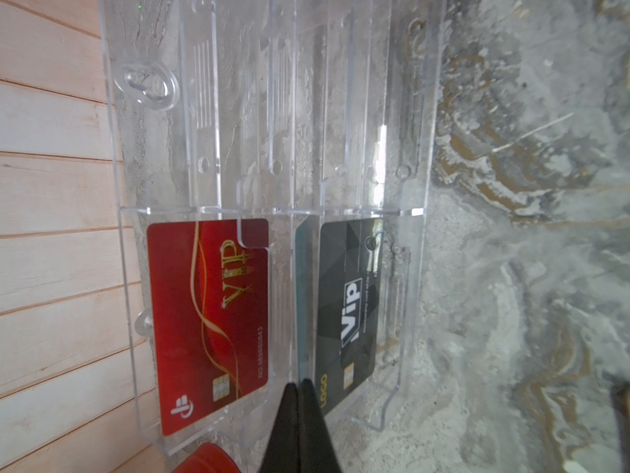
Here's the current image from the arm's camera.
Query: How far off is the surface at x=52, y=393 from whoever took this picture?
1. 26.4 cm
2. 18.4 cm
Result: 1.
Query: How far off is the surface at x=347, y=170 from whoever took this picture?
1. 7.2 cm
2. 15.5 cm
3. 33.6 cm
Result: 2.
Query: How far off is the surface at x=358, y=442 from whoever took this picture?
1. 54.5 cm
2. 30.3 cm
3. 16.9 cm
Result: 3.
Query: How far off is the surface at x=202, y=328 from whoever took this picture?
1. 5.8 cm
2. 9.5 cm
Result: 2.
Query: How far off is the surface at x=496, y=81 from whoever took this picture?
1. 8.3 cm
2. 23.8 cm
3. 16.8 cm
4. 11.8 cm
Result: 4.
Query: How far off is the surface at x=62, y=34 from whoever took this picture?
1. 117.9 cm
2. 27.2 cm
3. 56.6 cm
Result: 2.
